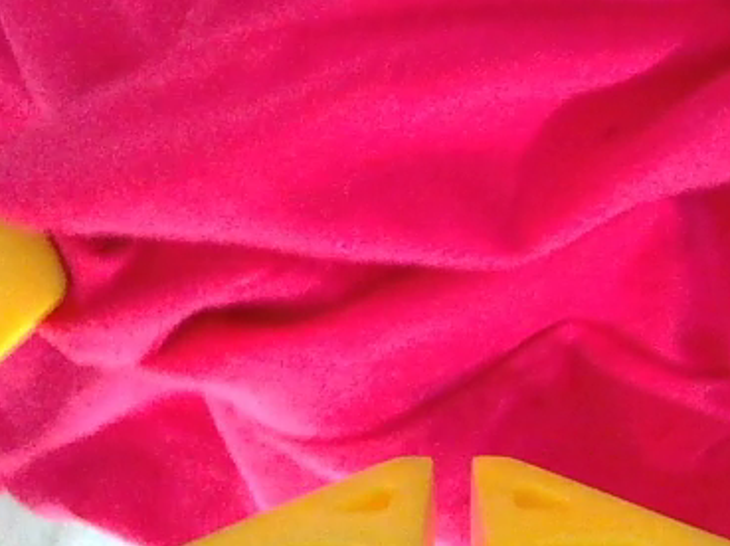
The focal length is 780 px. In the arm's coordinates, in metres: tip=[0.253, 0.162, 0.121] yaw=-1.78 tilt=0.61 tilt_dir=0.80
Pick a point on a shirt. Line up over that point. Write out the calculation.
Shirt: pixel (507, 84)
Where the gripper would land: (645, 322)
Gap right in the picture ≈ -0.015 m
Gap up in the picture ≈ 0.049 m
Picture right, in the arm's axes = (cos(yaw), sin(yaw)) = (cos(-1.78), sin(-1.78)) = (-0.208, -0.978)
Picture up, in the arm's axes = (-sin(yaw), cos(yaw)) = (0.978, -0.208)
Move = gap right · picture right + gap up · picture up = -0.015 · (-0.208, -0.978) + 0.049 · (0.978, -0.208) = (0.051, 0.004) m
Target = tip + move = (0.253, 0.162) + (0.051, 0.004) = (0.304, 0.166) m
Length of the move = √(0.051² + 0.004²) = 0.051 m
Lined up before moving (within 0.02 m)? 0.051 ≥ 0.02, so no
